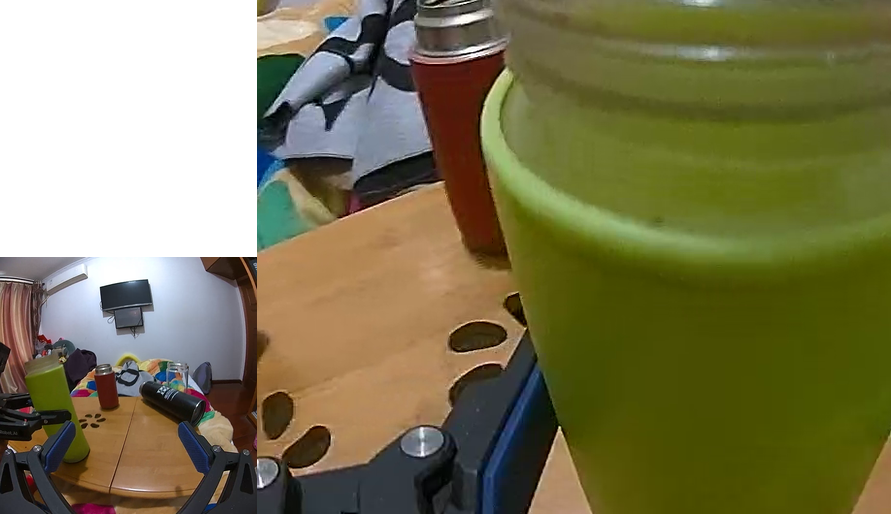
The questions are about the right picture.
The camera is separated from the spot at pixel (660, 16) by 41 millimeters.
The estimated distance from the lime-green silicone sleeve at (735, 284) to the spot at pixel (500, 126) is 31 millimeters.
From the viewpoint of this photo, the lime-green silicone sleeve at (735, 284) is 48 millimeters away.
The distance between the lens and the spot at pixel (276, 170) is 536 millimeters.
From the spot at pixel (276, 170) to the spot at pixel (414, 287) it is 332 millimeters.
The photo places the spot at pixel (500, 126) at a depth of 63 millimeters.
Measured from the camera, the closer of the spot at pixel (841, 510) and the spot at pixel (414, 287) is the spot at pixel (841, 510).
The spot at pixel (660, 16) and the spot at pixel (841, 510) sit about 88 millimeters from each other.
